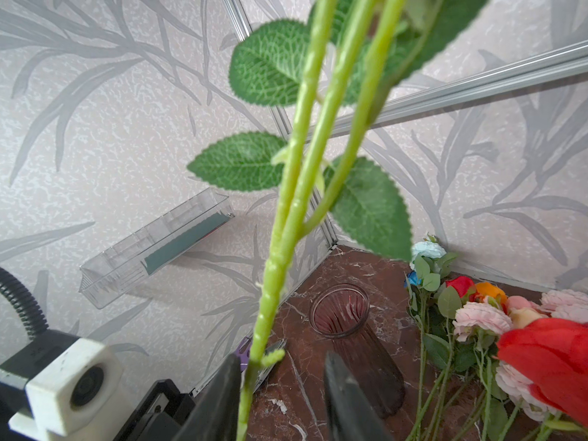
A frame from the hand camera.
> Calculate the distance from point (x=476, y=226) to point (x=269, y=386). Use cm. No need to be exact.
About 57 centimeters
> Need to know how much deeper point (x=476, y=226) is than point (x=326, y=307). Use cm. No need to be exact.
About 13 centimeters
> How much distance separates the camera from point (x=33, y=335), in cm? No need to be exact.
About 15 centimeters
